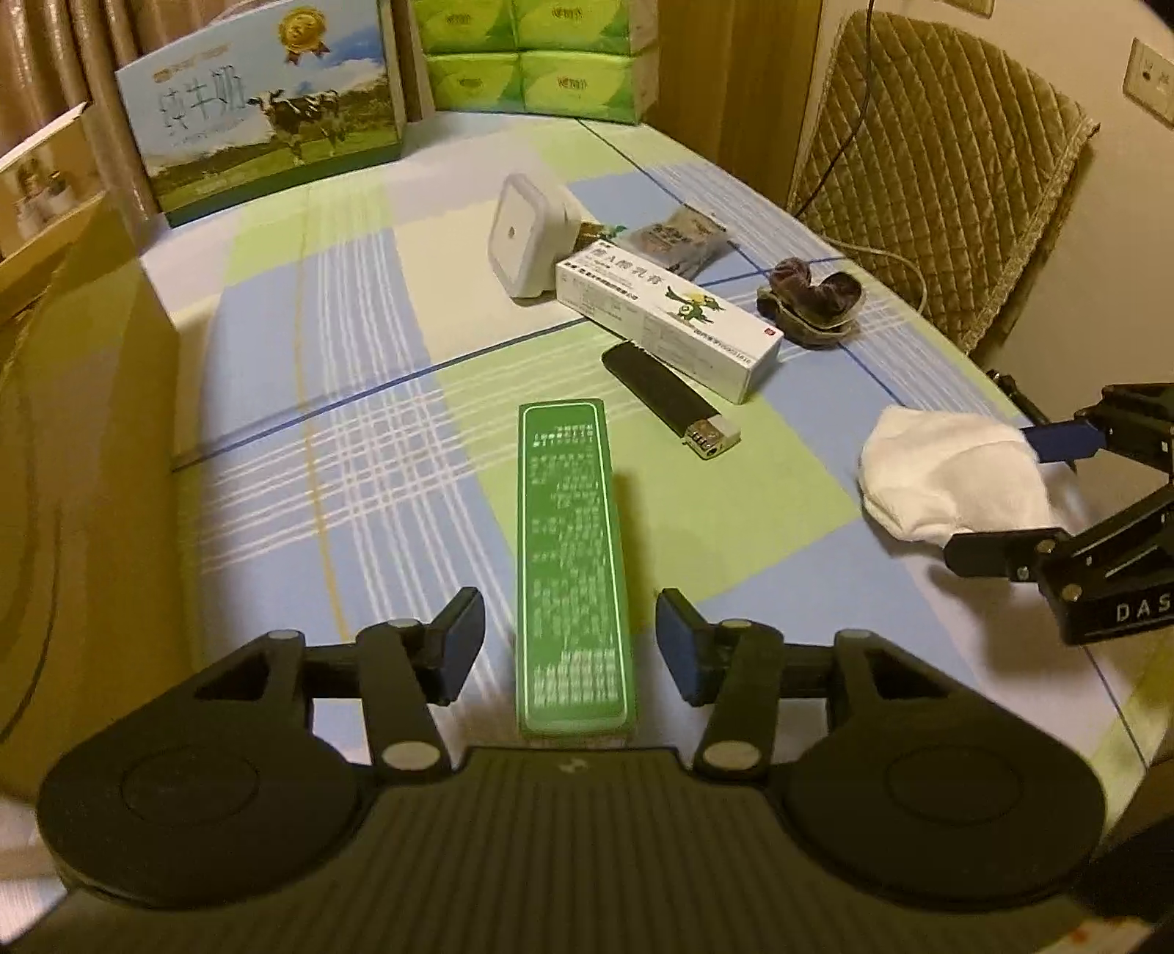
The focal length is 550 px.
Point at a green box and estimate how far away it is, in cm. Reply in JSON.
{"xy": [564, 641], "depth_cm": 13.0}
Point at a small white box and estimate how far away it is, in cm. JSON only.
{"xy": [715, 343], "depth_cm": 25.5}
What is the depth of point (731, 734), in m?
0.066
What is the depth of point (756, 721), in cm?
6.8
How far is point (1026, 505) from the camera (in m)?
0.155
